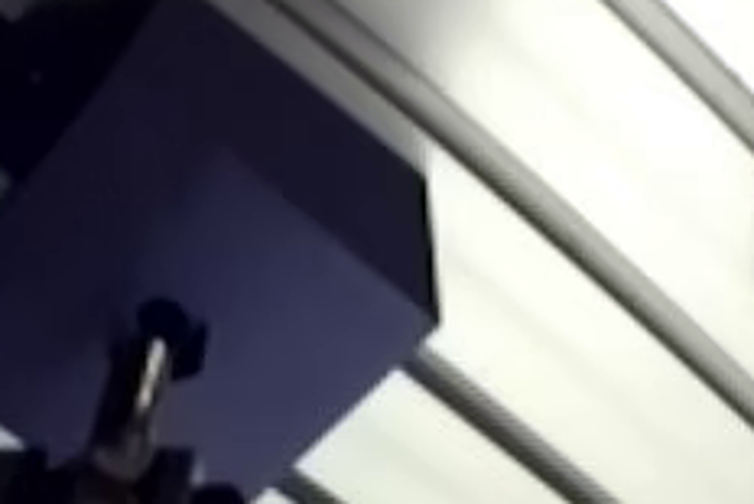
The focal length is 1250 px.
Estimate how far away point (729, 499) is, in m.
0.329
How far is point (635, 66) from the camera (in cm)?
27.0
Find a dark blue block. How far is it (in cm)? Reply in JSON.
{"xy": [216, 199], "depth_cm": 21.5}
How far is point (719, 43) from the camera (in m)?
0.265
